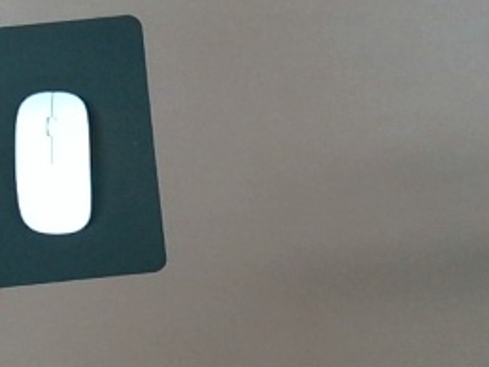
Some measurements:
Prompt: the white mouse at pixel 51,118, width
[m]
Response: Roughly 0.057 m.

